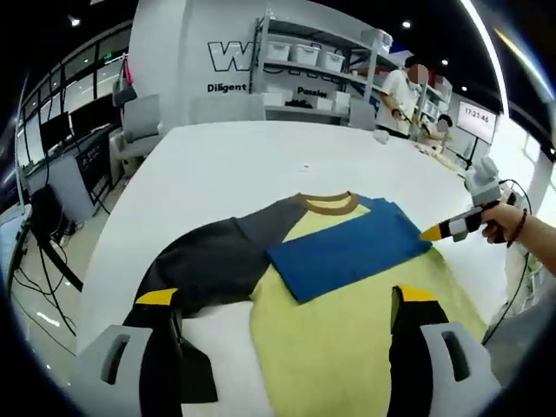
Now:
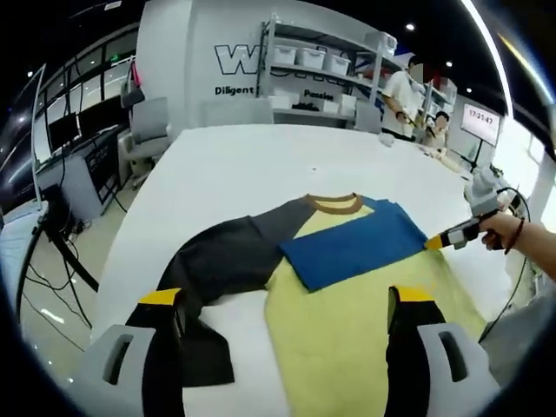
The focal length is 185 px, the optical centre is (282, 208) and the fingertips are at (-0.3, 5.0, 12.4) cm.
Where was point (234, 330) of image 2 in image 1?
[217, 345]
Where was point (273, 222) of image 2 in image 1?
[260, 224]
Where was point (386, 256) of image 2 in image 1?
[383, 260]
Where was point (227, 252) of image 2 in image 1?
[210, 257]
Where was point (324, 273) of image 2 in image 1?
[315, 281]
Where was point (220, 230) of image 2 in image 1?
[203, 234]
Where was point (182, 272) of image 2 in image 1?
[159, 281]
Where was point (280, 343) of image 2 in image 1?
[267, 358]
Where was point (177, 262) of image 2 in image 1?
[154, 270]
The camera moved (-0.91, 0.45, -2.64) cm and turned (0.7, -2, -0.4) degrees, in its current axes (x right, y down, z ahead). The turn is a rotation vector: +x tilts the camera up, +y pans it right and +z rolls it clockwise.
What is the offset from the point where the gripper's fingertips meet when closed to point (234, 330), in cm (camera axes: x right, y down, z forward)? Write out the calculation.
Match in image 1: (217, 345)
Lens distortion: too large to triangulate
Depth by eye ≈ 17.2 cm
Right of the camera ≈ -5.4 cm
Down from the camera ≈ 13.9 cm
Offset = (right, down, depth) - fingertips = (-5.4, 13.9, 17.2) - (-0.3, 5.0, 12.4) = (-5.1, 8.9, 4.8) cm
Between the fingers? no
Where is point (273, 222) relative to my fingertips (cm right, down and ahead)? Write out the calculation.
Match in image 1: (260, 224)
Lens distortion: small
With the camera's turn undone = (260, 224) rotated by (-0.7, 2, 0.4) degrees = (266, 226)
Shift in x = 266 - 273 = -7 px, too small to triangulate
Depth by eye ≈ 32.1 cm
Right of the camera = (x - centre x) * depth / focal length = (273 - 282) * 32.1 / 185 = -1.6 cm
Down from the camera = (y - centre y) * depth / focal length = (222 - 208) * 32.1 / 185 = 2.4 cm
Offset = (right, down, depth) - fingertips = (-1.6, 2.4, 32.1) - (-0.3, 5.0, 12.4) = (-1.3, -2.6, 19.7) cm
Between the fingers? no
